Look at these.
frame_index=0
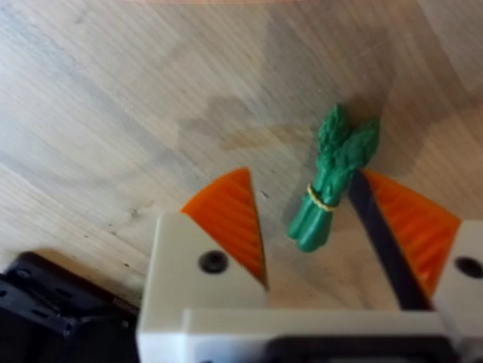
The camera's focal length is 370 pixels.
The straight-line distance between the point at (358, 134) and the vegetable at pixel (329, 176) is 2.9 centimetres.
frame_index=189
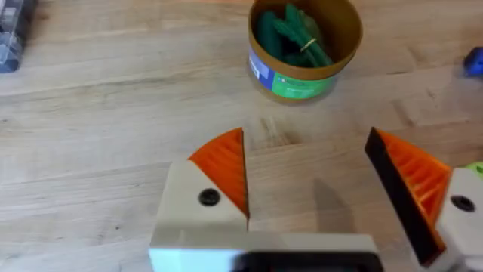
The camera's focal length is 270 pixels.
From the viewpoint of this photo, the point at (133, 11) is 32.8 centimetres away.
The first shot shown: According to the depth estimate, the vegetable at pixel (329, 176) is 21.6 centimetres from the camera.
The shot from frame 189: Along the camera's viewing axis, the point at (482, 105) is 30.1 centimetres out.
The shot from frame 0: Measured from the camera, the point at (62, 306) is 29.6 centimetres away.
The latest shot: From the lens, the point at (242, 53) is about 31.7 centimetres away.
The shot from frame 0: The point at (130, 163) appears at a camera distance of 22.3 centimetres.
